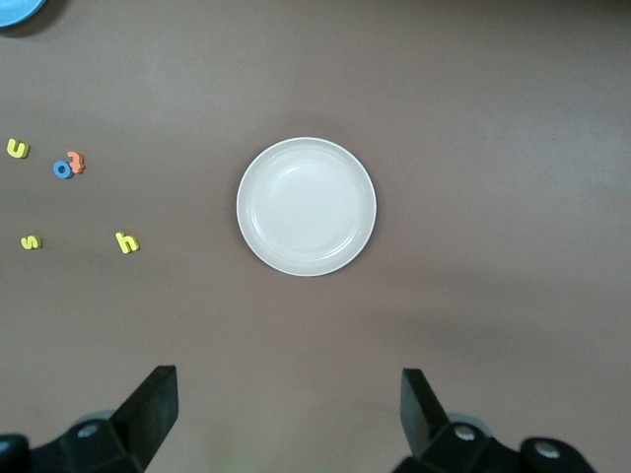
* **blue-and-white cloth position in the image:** no blue-and-white cloth in view
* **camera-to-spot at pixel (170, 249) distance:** 58.7cm
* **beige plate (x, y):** (307, 206)
